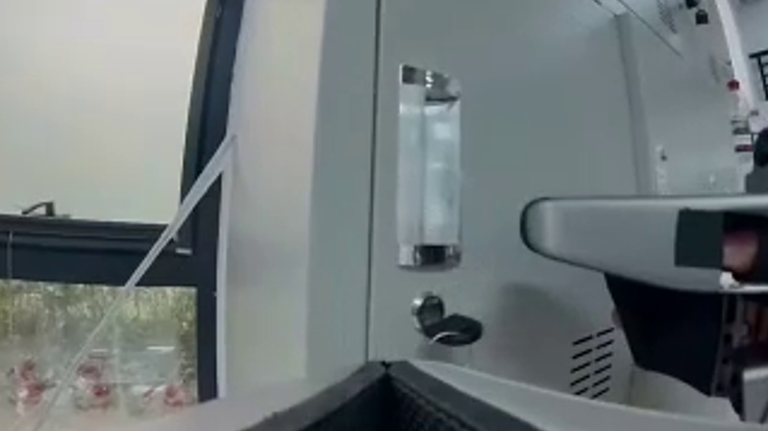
What is the true length of the handle seen at (429, 164), not its size in pixels, in centimetres? 10.7 cm
distance camera the handle seen at (429, 164)
Report lengths in centimetres. 19.1 cm
